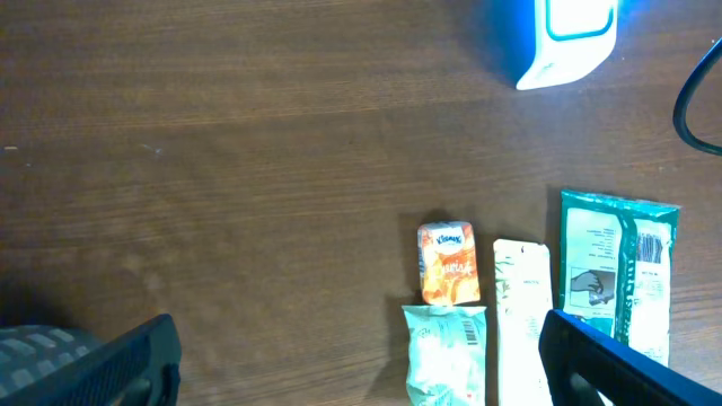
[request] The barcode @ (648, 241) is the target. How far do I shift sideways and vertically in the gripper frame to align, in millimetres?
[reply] 310 millimetres to the right / 138 millimetres down
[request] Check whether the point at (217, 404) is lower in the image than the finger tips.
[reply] yes
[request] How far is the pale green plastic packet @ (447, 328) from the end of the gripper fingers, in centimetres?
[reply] 27.4 centimetres
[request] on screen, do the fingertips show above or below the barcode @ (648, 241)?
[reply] below
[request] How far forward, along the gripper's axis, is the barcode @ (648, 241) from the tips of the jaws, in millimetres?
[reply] 265 millimetres
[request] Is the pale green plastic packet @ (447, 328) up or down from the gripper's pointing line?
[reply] down
